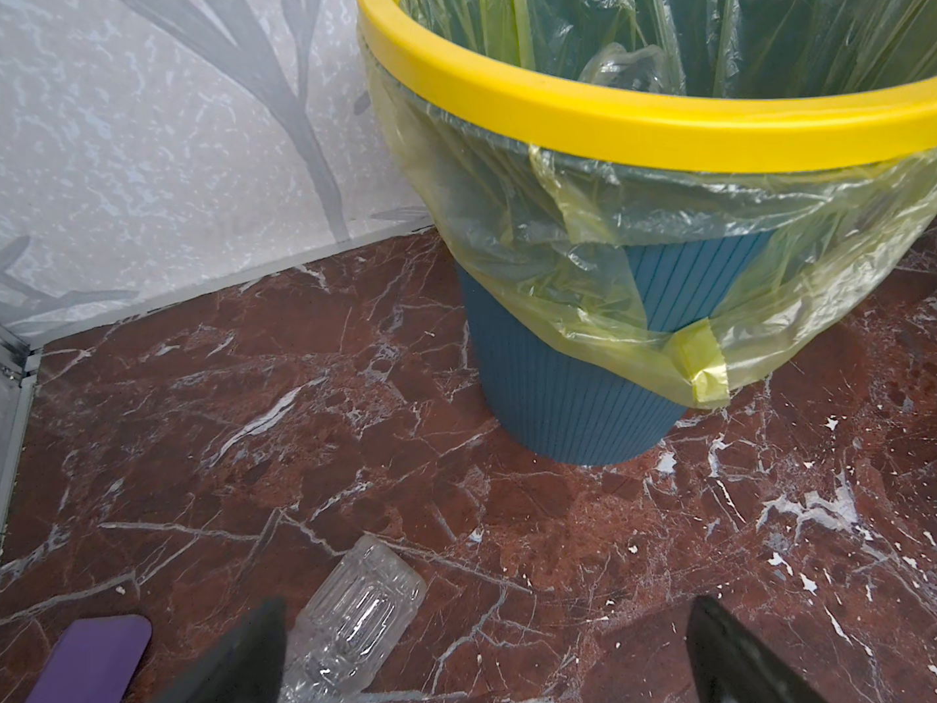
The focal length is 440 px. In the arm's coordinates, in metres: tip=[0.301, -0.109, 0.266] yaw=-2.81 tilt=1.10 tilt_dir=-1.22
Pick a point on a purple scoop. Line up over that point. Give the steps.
Purple scoop: at (75, 681)
Going straight down, the gripper lands at: (501, 686)
Gap right in the image ≈ -0.286 m
Gap up in the image ≈ 0.003 m
Image right, in the arm's axes = (cos(yaw), sin(yaw)) = (cos(-2.81), sin(-2.81)) = (-0.946, -0.326)
Image up, in the arm's axes = (-sin(yaw), cos(yaw)) = (0.326, -0.946)
Move = gap right × image right + gap up × image up = -0.286 × (-0.946, -0.326) + 0.003 × (0.326, -0.946) = (0.272, 0.090) m
Target = tip + move = (0.301, -0.109) + (0.272, 0.090) = (0.573, -0.019) m
Distance to move = √(0.272² + 0.090²) = 0.287 m
Already lined up (within 0.02 m)? 0.287 ≥ 0.02, so no
